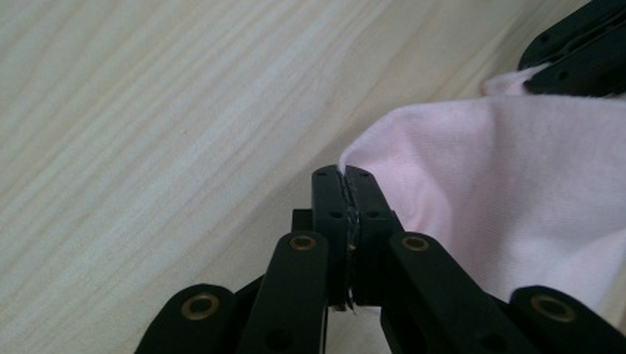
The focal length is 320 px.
Relative to the camera, is the point at (464, 247) nearer than the point at (420, 84)? (yes/no)
Yes
Relative to the camera, is the point at (358, 227) nearer than the point at (462, 168)? (yes/no)
Yes
Relative to the camera, is the point at (591, 96) nearer than the point at (343, 213)? (yes/no)
No
What's the straight distance from the point at (172, 129) over to the point at (591, 96)? Roughly is fine.
0.16 meters
Estimate the distance from the camera to the point at (172, 129). Roughly is fine.
0.12 meters
Estimate the true distance between the point at (343, 213) and the point at (420, 84). Roughly is fine.
0.08 meters
